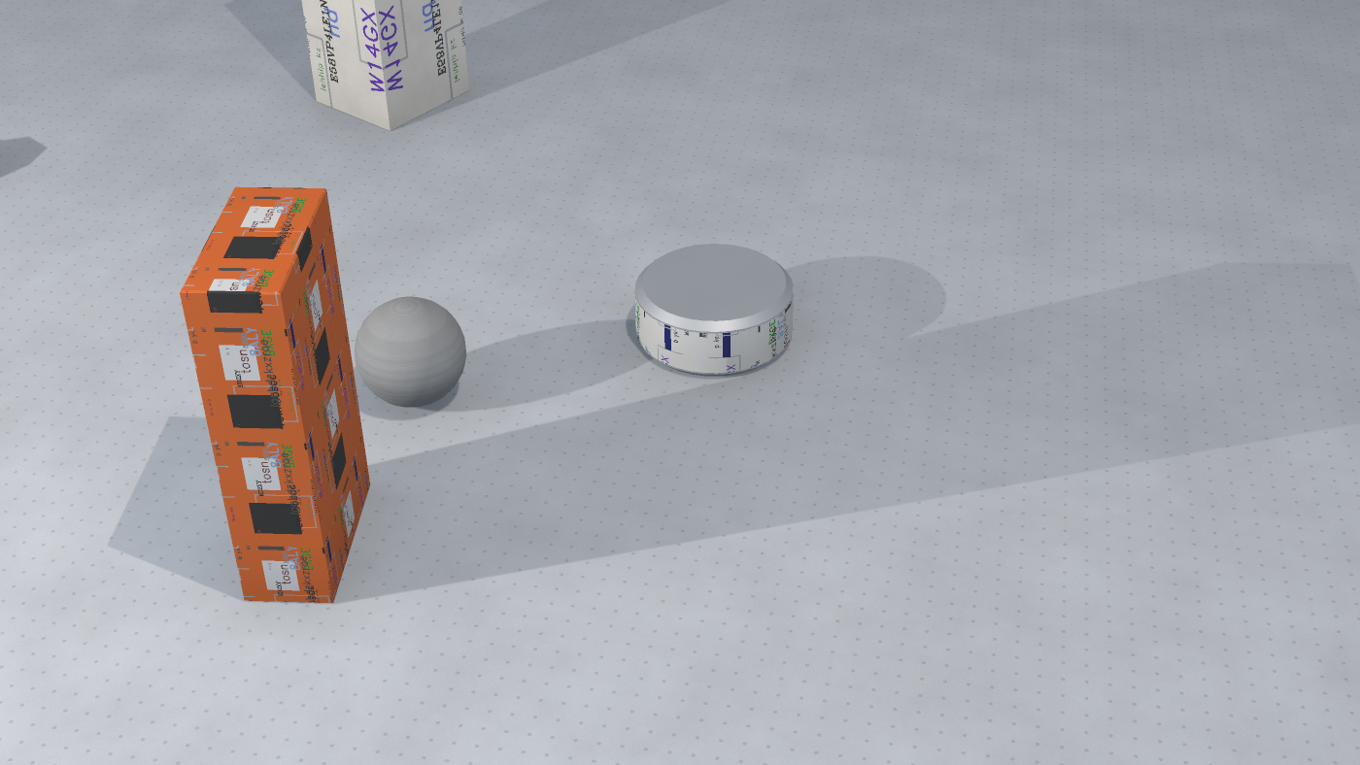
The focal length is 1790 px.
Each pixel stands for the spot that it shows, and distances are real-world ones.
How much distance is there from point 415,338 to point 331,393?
4.04 inches

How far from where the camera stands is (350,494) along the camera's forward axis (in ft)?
2.736

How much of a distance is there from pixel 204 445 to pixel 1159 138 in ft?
2.072

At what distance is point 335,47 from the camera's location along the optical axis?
1.171m

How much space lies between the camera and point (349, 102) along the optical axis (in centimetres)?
119.0

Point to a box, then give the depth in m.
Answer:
[279, 390], 0.738 m

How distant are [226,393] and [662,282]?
28.5cm

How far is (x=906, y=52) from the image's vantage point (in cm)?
126.2

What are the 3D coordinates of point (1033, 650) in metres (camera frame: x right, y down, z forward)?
(0.153, 0.116, 0.777)

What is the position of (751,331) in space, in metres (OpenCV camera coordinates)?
(0.037, -0.026, 0.930)

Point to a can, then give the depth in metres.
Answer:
[714,310], 0.934 metres

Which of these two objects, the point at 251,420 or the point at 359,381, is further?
the point at 359,381

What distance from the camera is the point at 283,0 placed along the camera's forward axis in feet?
4.434

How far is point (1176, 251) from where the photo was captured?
1.041 m

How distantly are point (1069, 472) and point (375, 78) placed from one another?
0.536 metres

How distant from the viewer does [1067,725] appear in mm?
741

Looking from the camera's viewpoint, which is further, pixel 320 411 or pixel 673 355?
pixel 673 355

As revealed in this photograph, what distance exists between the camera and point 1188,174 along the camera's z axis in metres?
1.115

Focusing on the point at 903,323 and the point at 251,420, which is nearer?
the point at 251,420
